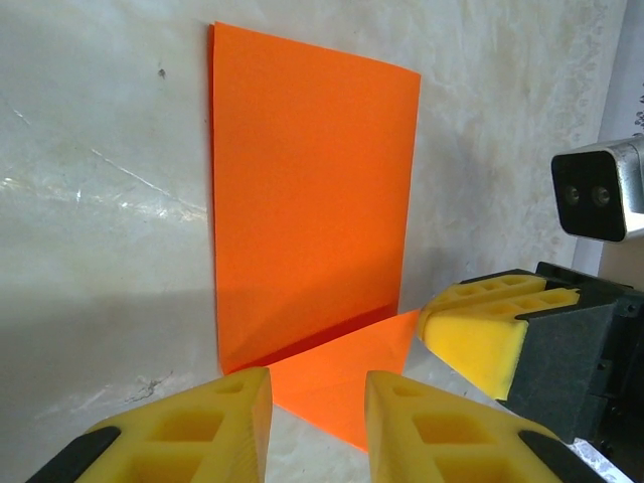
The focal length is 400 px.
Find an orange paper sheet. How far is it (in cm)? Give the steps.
Position in the image: (314, 123)
Opposite edges: (306, 417), (315, 47)
Size in pixels = sqrt((315 - 306)^2 + (417 - 47)^2) = 370 px
True size: about 14.1 cm
Depth = focal length * true size / size in pixels = 400 * 14.1 / 370 = 15.2 cm
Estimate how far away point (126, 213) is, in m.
0.096
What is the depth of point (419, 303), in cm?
22.6
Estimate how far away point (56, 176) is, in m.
0.084
